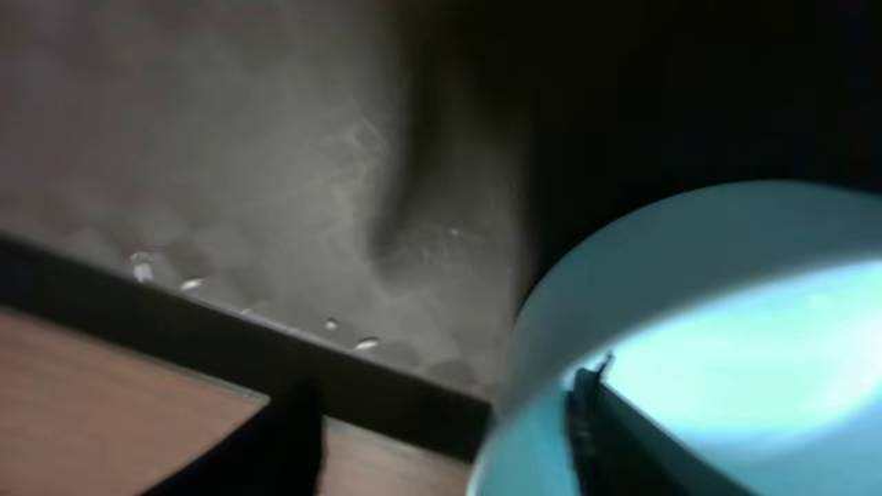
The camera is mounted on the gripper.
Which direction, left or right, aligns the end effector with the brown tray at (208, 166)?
left

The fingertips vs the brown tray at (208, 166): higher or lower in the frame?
lower

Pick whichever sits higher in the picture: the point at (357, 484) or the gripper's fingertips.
the gripper's fingertips

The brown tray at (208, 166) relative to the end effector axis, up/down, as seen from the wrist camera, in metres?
0.045 up

